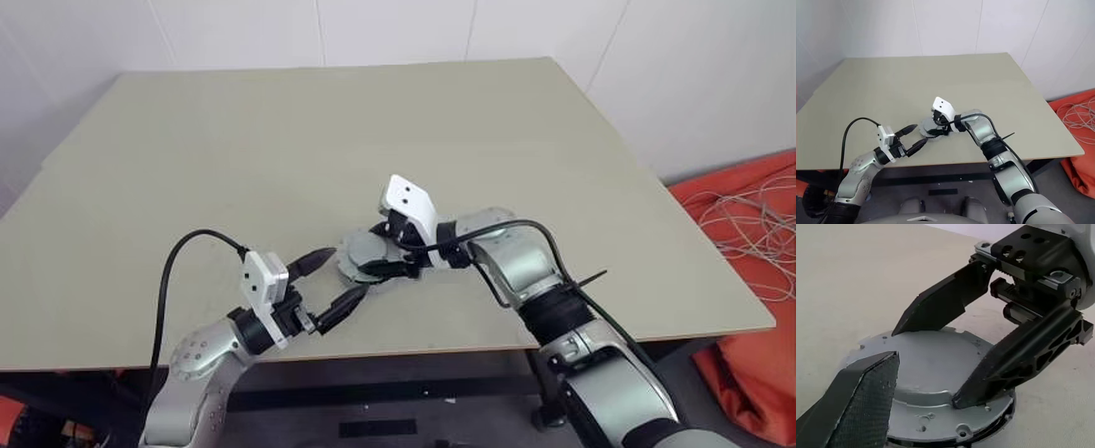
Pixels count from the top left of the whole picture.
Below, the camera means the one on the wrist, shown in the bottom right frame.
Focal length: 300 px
Depth estimate for the spot at pixel <825, 409>, please. No need to be exact. From the lens, the spot at pixel <825, 409> is about 7 centimetres away.
Depth estimate for the spot at pixel <873, 414>, please. No need to be exact. From the lens, the spot at pixel <873, 414> is about 8 centimetres away.
Depth estimate for the spot at pixel <1020, 352>, please. No need to be exact. From the lens, the spot at pixel <1020, 352> is about 13 centimetres away.
Depth estimate for the spot at pixel <1063, 277>, please. No need to be exact. From the lens, the spot at pixel <1063, 277> is about 14 centimetres away.
Depth estimate for the spot at pixel <981, 422>, please. No need to be exact. From the lens, the spot at pixel <981, 422> is about 13 centimetres away.
Depth estimate for the spot at pixel <1057, 436>, please. No need to be exact. From the lens, the spot at pixel <1057, 436> is about 18 centimetres away.
